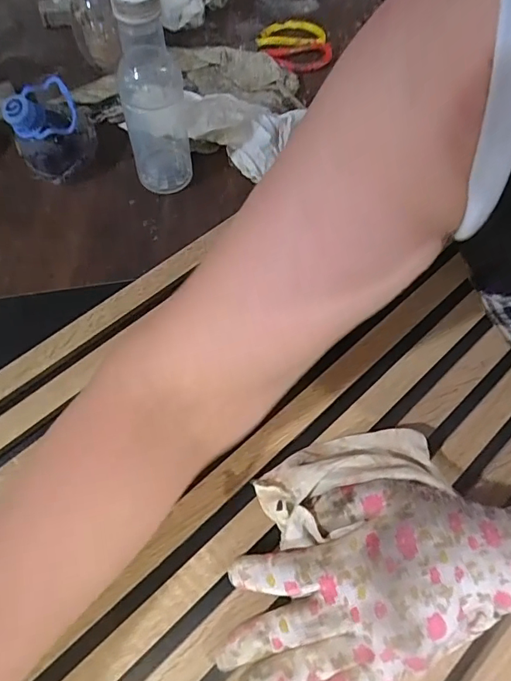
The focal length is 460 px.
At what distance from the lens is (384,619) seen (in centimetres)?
24.0

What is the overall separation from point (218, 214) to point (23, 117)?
8.84 inches

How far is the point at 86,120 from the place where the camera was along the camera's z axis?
562mm

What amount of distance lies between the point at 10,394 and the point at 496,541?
1.052 feet

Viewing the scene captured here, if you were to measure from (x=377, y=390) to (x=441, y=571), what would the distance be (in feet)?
0.410

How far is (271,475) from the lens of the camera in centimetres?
30.2

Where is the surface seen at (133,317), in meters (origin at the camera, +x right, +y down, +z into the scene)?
(-0.094, -0.018, 0.356)

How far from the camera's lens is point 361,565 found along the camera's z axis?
0.247m

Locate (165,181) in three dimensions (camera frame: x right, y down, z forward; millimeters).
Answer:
(-104, -185, 530)

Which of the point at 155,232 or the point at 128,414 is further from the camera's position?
the point at 155,232

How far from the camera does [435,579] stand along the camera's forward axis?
247mm

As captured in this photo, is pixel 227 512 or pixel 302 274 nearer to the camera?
pixel 302 274

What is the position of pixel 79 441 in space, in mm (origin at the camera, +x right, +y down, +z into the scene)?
(-86, 49, 226)

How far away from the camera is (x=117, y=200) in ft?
1.754

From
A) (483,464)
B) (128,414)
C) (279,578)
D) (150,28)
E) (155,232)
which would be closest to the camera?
(128,414)

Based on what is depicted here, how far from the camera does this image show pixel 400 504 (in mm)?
264

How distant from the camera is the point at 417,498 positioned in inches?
10.55

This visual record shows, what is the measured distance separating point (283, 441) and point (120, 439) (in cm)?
12.8

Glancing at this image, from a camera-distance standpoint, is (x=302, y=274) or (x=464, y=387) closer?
(x=302, y=274)

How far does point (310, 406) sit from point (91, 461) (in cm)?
16.1

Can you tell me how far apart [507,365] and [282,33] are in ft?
1.836

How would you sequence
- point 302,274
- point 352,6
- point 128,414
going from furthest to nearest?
point 352,6 → point 128,414 → point 302,274

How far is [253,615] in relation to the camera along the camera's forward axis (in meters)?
0.276
